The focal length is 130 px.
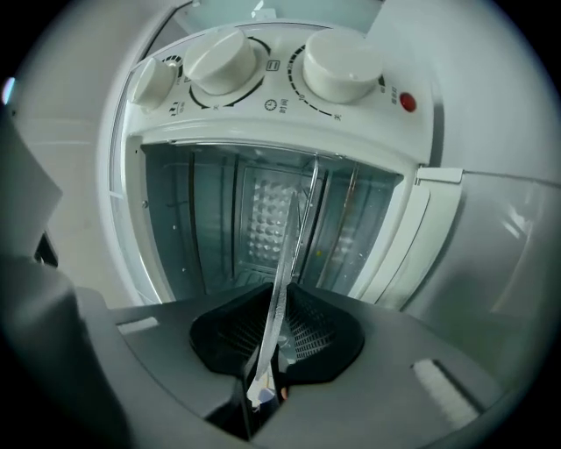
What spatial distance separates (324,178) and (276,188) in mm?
117

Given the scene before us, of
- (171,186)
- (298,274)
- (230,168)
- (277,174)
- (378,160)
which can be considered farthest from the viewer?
(298,274)

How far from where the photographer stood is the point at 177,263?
0.481 ft

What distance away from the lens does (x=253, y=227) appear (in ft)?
1.166

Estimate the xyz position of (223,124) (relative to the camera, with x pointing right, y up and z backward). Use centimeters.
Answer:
(-3.3, 5.4, -6.0)

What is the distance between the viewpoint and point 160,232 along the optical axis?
117 mm

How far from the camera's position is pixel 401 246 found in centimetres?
6.8

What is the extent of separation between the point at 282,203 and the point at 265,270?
0.213 metres

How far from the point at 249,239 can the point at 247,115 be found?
1.118 feet

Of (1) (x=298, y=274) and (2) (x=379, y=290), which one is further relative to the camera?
(1) (x=298, y=274)

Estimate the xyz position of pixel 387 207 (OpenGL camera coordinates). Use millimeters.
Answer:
(76, 10, -80)

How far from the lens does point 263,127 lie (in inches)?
2.38

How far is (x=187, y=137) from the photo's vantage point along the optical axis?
0.067 metres

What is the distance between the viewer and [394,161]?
6.0 cm

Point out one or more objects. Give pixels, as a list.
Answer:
- lowered door (419,237)

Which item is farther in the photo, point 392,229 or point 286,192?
point 286,192

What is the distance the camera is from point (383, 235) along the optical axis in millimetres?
81

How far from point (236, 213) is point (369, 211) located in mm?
276
